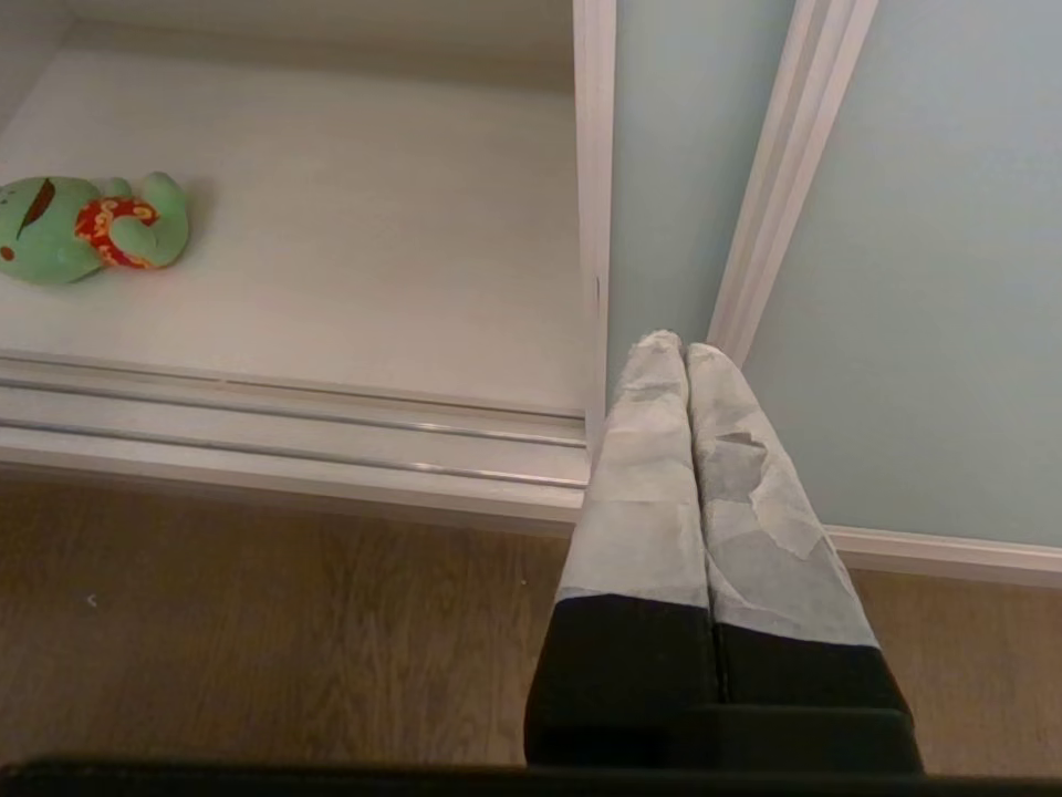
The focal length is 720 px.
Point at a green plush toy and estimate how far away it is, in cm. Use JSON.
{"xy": [61, 228], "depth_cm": 65.9}
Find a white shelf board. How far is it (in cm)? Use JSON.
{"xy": [375, 275], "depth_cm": 73.2}
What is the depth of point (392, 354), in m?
0.693
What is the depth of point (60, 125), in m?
0.806
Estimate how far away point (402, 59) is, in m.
0.869
